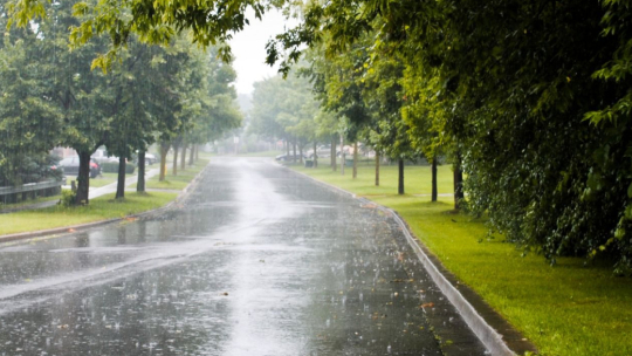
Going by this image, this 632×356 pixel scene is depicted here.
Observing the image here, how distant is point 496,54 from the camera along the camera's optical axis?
9422 millimetres

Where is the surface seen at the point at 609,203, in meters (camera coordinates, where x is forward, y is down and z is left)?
(9.97, 0.31, -3.65)

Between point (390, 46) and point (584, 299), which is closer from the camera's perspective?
point (584, 299)

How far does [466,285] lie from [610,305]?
199 cm

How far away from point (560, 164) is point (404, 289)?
2880mm

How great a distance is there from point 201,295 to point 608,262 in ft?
24.3

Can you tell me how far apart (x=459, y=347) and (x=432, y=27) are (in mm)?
3869

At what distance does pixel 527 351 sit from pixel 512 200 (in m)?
5.58

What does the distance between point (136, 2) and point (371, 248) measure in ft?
28.1

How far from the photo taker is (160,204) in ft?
105

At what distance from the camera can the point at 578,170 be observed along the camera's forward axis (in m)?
9.27

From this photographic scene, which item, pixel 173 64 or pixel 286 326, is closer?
pixel 286 326

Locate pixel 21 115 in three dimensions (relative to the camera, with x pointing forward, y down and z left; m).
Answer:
(25.26, -2.08, 9.81)

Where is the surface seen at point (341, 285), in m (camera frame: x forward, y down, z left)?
(11.60, 1.58, -0.36)

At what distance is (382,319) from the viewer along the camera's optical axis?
9.03 meters

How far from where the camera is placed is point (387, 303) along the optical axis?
33.0 feet

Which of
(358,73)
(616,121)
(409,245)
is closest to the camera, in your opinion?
(616,121)

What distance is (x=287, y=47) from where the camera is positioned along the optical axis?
11.8m

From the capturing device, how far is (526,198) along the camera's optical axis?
37.7 ft

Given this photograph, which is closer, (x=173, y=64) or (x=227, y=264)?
(x=227, y=264)

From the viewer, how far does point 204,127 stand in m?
61.3

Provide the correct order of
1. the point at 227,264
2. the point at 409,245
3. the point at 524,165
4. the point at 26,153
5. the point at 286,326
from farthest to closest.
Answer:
the point at 26,153, the point at 409,245, the point at 227,264, the point at 524,165, the point at 286,326

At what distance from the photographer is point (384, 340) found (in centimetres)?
792
